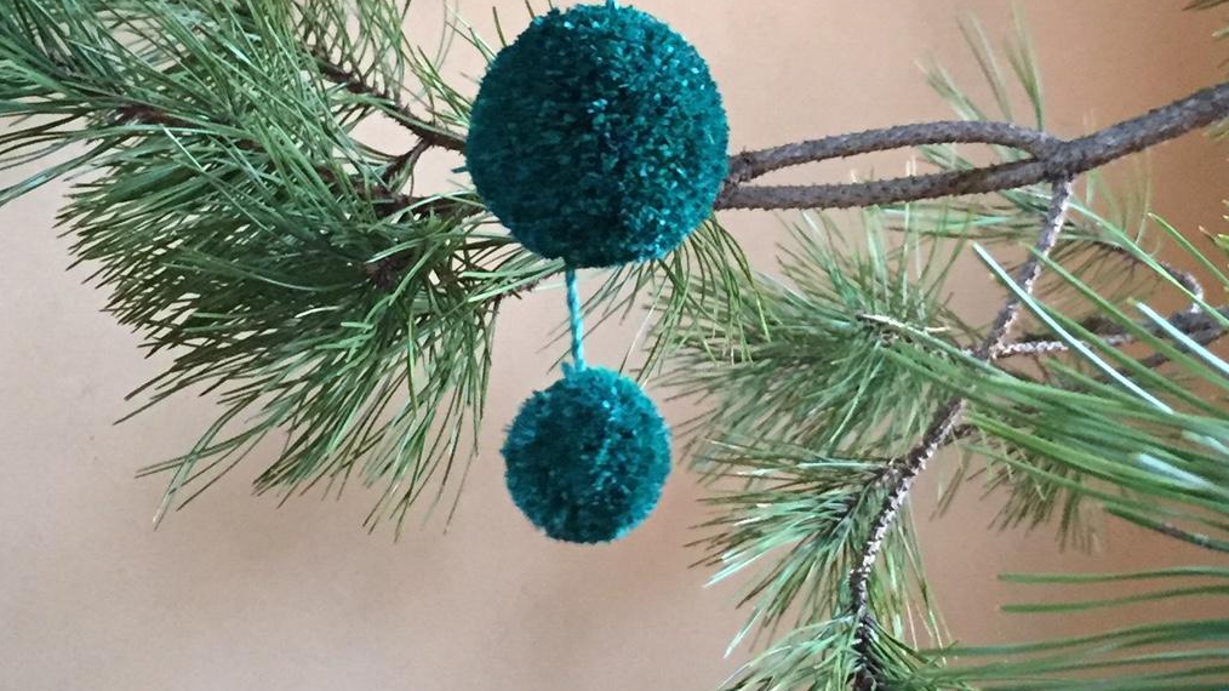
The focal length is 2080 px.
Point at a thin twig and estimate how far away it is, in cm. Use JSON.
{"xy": [941, 434], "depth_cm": 45.0}
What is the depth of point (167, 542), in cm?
68.1
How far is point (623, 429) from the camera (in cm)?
40.7
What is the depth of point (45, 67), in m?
0.386
